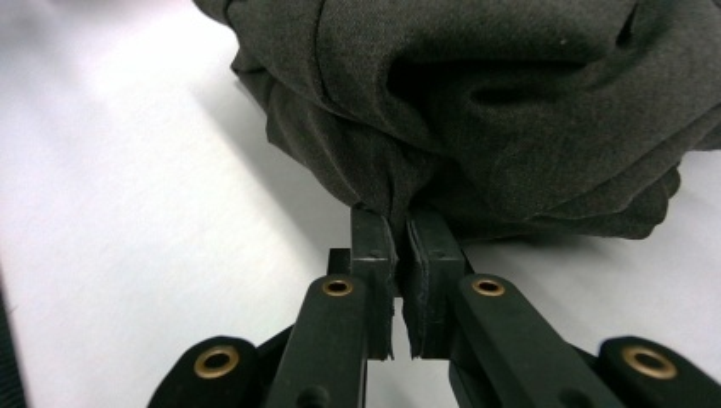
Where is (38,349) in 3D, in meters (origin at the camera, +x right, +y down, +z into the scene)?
(-0.113, 0.051, 0.129)

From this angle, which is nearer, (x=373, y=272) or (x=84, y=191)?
(x=373, y=272)

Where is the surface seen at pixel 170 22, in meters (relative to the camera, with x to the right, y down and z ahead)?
(-0.128, -0.122, 0.248)

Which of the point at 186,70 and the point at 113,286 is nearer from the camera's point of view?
the point at 113,286

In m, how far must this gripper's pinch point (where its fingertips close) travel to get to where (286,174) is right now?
0.07

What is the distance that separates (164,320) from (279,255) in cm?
4.6

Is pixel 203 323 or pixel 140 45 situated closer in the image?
pixel 203 323

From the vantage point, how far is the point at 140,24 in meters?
0.25

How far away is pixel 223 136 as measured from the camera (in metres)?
0.18

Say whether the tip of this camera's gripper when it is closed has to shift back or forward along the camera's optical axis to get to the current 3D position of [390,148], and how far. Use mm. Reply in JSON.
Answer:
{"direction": "back", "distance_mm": 33}

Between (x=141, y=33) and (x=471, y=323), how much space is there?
10.95 inches

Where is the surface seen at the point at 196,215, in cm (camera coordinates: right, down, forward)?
(-7.0, 0.5, 15.7)

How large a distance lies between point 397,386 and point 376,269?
62 millimetres

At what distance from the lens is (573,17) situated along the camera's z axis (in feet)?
0.19

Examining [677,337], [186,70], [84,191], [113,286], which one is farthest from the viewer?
[186,70]

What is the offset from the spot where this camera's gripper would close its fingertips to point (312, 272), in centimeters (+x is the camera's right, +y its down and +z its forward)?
(-2.7, 2.0, 2.7)

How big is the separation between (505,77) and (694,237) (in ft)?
0.42

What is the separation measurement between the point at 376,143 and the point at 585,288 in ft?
0.33

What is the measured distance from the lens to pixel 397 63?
0.218 ft

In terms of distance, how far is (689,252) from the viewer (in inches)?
5.31

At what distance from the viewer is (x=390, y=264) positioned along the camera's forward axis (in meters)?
0.07

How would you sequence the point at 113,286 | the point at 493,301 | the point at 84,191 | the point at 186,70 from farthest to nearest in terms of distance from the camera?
the point at 186,70 → the point at 84,191 → the point at 113,286 → the point at 493,301

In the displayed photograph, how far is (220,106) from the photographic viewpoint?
196mm

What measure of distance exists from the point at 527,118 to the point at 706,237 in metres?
0.13

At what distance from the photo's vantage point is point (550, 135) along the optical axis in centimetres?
6.6

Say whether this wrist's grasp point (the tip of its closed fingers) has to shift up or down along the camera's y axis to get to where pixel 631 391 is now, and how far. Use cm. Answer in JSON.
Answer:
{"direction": "down", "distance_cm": 1.8}

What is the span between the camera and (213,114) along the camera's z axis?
193 millimetres
